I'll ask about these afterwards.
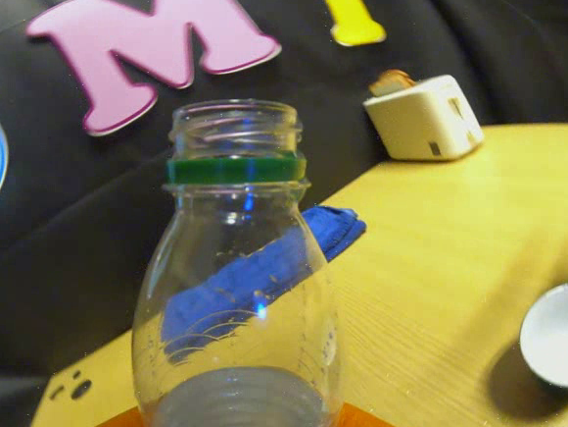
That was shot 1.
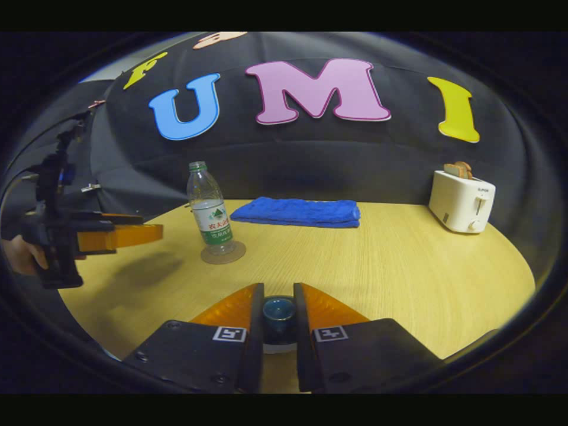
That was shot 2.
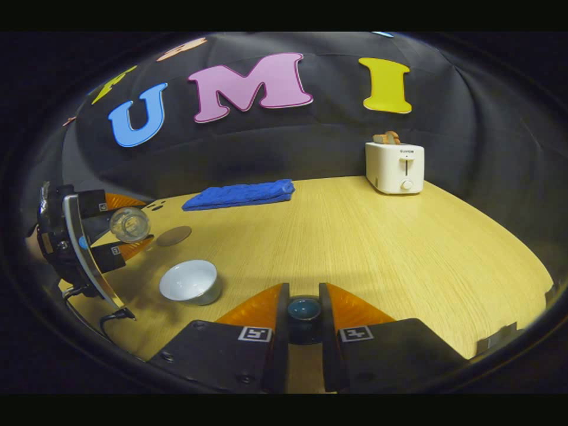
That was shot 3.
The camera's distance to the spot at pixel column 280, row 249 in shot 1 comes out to 7.3 cm.
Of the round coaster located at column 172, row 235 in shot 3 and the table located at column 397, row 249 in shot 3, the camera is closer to the table.
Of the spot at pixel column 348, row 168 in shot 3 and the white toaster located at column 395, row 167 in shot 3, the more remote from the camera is the spot at pixel column 348, row 168 in shot 3.
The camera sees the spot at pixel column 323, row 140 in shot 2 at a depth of 51.2 cm.
